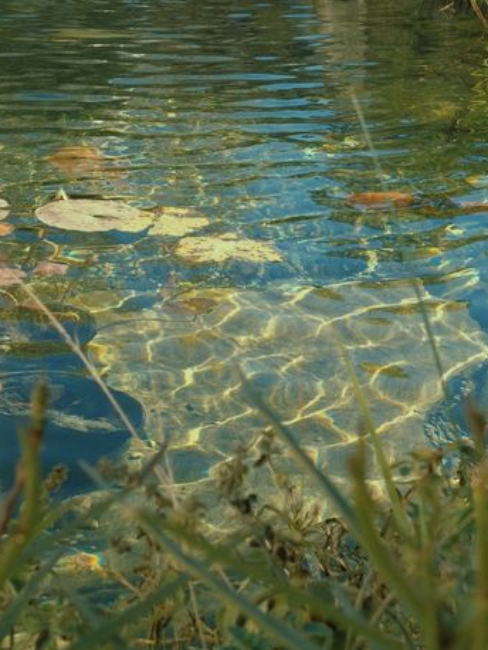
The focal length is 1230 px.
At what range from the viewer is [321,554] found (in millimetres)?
2131

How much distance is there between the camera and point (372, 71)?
8.11 metres

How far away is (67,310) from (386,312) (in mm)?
1069

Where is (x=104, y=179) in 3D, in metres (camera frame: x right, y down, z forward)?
(-0.63, -0.66, 5.58)

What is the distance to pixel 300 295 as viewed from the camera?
14.0ft

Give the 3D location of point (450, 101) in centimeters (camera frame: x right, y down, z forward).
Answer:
(120, -130, 719)

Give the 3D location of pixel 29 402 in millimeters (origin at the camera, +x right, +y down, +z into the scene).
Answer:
(-622, 224, 3557)

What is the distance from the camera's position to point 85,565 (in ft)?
9.21

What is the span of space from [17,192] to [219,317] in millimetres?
1627

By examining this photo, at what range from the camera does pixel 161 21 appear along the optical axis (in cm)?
1021

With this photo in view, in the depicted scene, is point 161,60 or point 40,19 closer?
point 161,60

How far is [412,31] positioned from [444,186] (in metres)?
4.45

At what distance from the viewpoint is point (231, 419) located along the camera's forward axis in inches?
136

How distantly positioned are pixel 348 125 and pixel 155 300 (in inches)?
111

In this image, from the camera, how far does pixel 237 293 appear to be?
14.0 feet

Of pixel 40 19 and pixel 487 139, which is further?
pixel 40 19

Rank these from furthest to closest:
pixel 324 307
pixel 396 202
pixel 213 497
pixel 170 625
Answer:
1. pixel 396 202
2. pixel 324 307
3. pixel 213 497
4. pixel 170 625

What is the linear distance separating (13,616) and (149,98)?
20.7 feet

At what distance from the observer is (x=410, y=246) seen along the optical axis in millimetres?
4715

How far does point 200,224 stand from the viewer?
16.3ft

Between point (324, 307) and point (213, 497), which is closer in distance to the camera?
point (213, 497)

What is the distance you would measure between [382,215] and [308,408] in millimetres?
1778

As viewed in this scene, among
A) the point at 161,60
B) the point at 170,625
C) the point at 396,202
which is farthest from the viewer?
the point at 161,60
